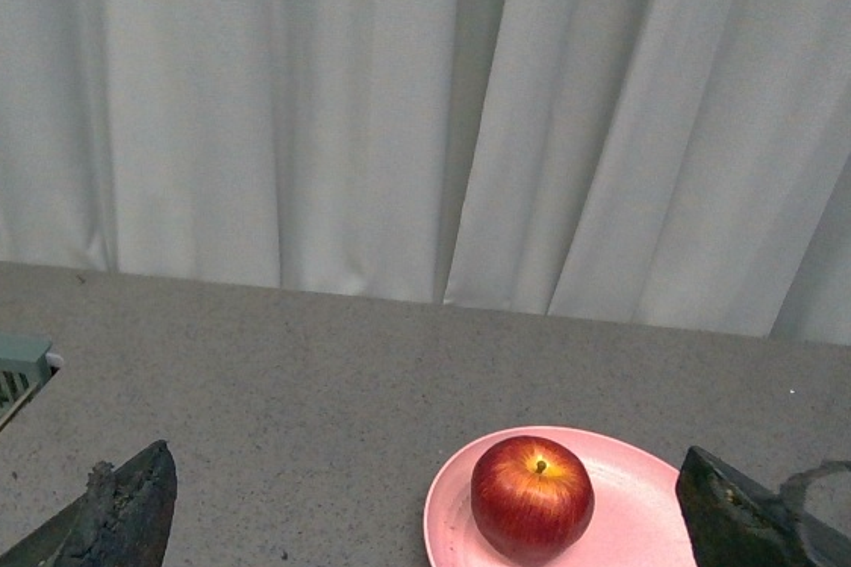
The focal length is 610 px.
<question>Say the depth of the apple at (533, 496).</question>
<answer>0.38 metres</answer>
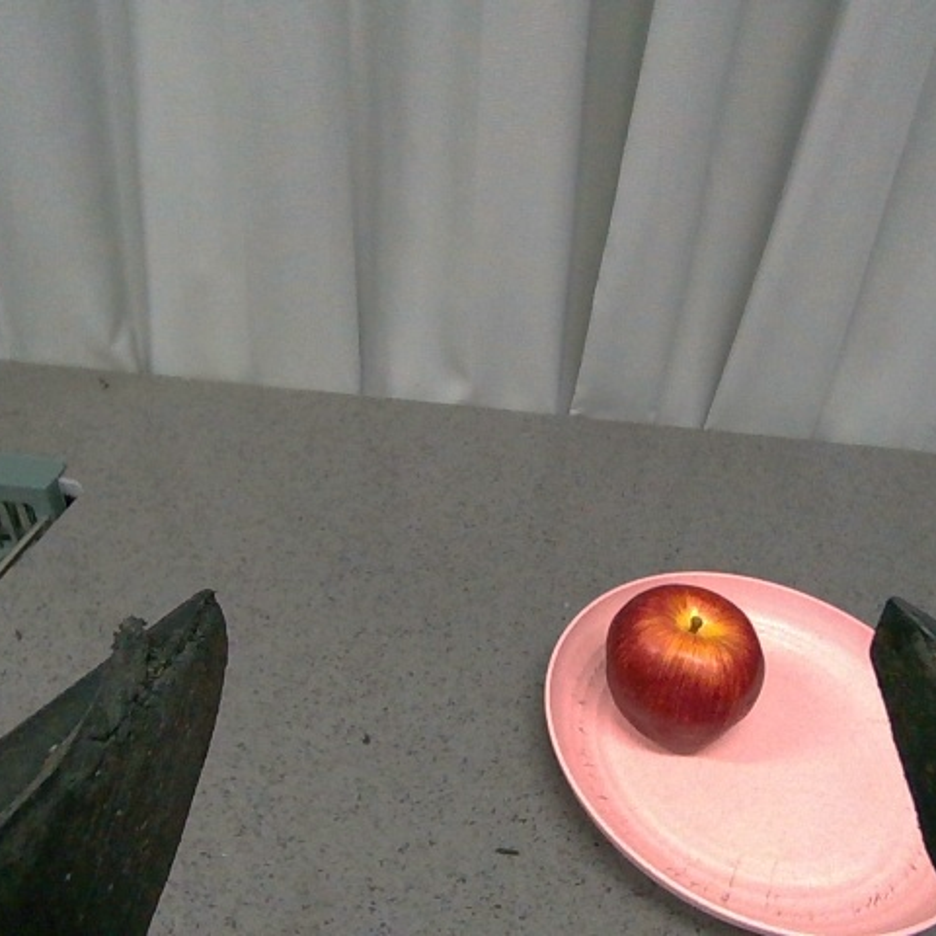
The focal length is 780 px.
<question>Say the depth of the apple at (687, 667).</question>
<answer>0.38 metres</answer>
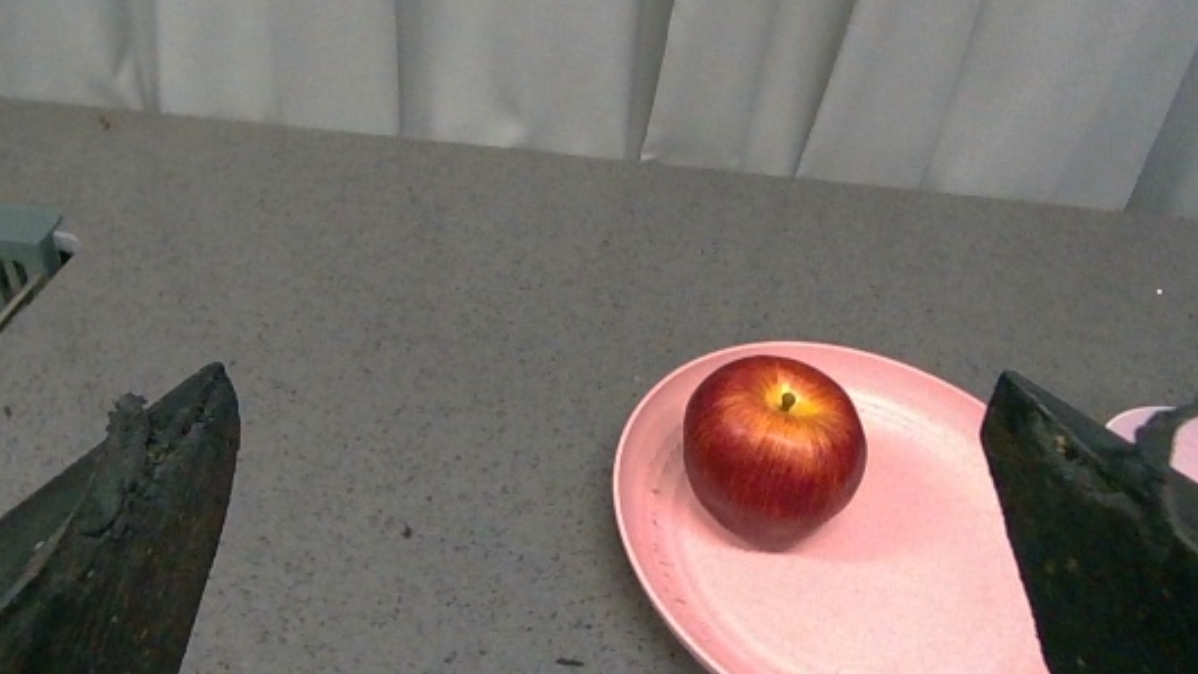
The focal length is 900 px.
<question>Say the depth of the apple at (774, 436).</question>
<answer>0.38 metres</answer>
